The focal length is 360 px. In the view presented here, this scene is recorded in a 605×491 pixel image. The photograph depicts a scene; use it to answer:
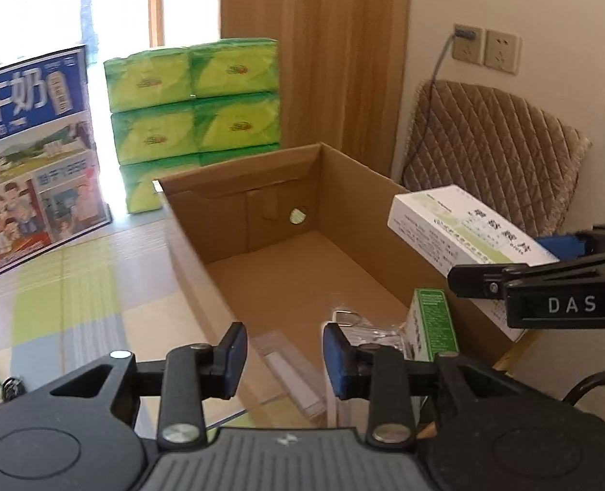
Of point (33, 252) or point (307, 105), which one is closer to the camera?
point (33, 252)

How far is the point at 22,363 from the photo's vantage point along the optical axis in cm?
28.2

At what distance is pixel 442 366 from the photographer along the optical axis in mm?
87

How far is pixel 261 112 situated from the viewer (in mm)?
524

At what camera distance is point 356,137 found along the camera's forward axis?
0.845 meters

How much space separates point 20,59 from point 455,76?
0.837 meters

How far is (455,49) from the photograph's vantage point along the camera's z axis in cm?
68.5

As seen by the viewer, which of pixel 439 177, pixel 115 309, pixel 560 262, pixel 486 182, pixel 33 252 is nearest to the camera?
pixel 560 262

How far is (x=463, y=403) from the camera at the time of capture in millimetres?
68

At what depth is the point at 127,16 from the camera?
1.061 m

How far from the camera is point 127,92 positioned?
43.5cm

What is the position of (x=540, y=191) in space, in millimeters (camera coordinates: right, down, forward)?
(460, -102, 578)

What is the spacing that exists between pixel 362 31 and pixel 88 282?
2.382ft

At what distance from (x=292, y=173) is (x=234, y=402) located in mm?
272

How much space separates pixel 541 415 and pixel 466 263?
0.474 feet

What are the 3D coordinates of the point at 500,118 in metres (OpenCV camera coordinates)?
(0.405, -0.257, 0.621)

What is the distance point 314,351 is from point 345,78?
622 mm

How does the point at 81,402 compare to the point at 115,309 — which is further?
the point at 115,309

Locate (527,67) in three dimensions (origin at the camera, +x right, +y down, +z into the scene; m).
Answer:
(0.466, -0.362, 0.566)

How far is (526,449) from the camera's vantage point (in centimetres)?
4.9

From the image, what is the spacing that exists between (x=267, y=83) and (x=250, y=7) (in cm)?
17.7

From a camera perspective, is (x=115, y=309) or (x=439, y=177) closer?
(x=115, y=309)

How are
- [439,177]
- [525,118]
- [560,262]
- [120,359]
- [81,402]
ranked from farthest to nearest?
[439,177], [525,118], [560,262], [120,359], [81,402]
